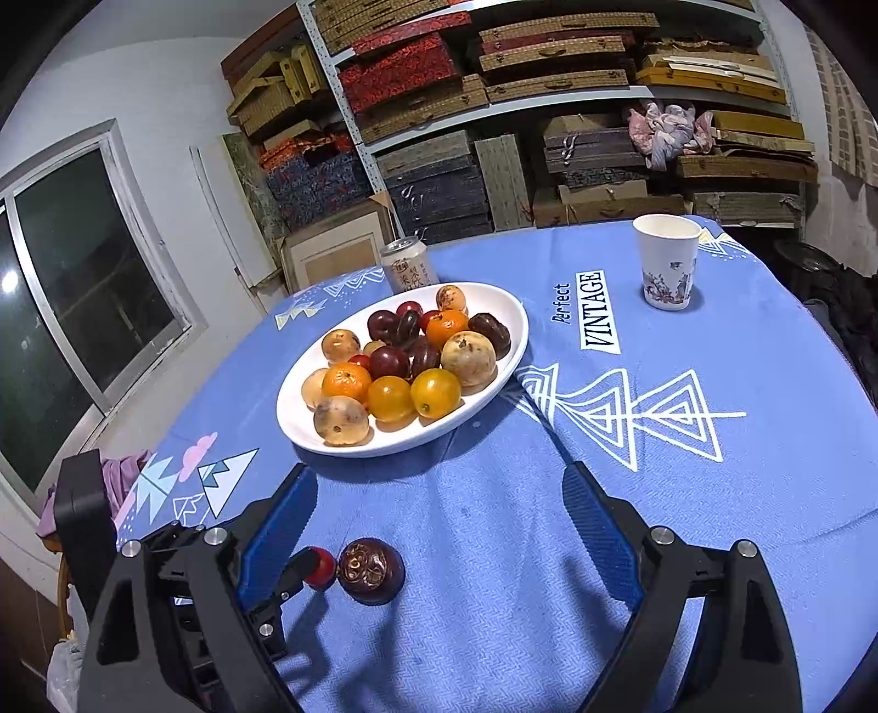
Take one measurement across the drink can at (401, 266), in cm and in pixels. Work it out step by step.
Physical span ≈ 5.9 cm
Endpoints: (384, 273), (427, 257)
Span in the image = √((427 - 384)² + (273 - 257)²) = 46 px
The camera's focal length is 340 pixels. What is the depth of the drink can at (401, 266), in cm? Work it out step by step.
Depth = focal length × physical span / span in the image = 340 × 5.9 / 46 = 43.6 cm
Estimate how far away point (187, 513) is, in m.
0.273
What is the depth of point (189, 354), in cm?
113.2
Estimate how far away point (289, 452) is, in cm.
30.2
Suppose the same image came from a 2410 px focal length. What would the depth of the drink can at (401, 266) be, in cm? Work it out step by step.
Depth = focal length × physical span / span in the image = 2410 × 5.9 / 46 = 309.1 cm
